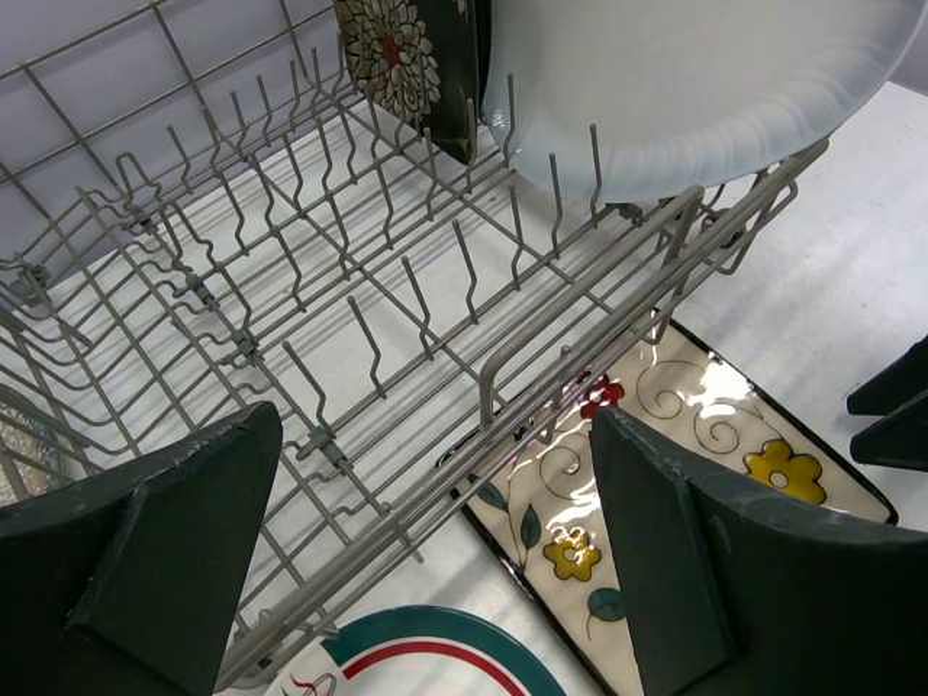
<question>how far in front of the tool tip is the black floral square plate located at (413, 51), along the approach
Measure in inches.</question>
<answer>16.2 in</answer>
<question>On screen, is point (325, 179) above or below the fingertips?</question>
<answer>above</answer>
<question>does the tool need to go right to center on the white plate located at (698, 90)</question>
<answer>yes</answer>
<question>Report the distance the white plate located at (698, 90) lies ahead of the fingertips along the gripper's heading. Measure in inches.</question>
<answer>10.9 in</answer>
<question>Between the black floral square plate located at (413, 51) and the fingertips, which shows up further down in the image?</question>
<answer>the fingertips</answer>
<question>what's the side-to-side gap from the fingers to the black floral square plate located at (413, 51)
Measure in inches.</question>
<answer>left: 1.2 in</answer>
